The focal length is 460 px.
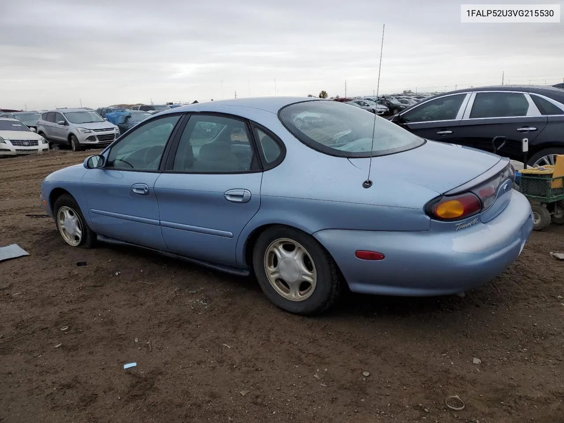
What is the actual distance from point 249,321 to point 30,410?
1420 mm

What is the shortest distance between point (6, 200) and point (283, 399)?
301 inches

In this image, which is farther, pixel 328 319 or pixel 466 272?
pixel 328 319

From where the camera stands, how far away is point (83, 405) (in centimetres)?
255

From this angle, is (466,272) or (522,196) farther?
(522,196)

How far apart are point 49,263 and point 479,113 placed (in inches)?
229

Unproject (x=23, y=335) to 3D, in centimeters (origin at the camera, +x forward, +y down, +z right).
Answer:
(334, 89, -186)

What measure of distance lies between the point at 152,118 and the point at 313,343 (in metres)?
2.46

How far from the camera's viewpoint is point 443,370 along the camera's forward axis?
2.65 meters

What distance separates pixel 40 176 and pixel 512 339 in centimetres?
1127

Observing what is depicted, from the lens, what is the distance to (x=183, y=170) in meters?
3.81

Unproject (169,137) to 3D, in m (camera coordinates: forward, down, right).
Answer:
(3.97, -0.63, -0.96)

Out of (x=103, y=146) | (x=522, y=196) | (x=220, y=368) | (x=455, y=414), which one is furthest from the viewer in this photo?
(x=103, y=146)

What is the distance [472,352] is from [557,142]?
4.19 m

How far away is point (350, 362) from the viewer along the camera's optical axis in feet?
9.13

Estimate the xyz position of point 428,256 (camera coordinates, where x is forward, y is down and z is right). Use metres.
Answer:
(2.68, 0.26, 0.84)

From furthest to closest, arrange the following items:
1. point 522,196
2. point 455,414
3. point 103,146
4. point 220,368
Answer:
1. point 103,146
2. point 522,196
3. point 220,368
4. point 455,414

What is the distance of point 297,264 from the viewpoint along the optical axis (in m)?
3.18

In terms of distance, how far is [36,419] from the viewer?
2.46 meters

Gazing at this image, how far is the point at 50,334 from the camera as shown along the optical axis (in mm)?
3342

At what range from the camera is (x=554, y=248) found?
14.6 feet

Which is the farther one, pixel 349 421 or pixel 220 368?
pixel 220 368

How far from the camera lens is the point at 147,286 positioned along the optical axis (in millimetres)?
4059
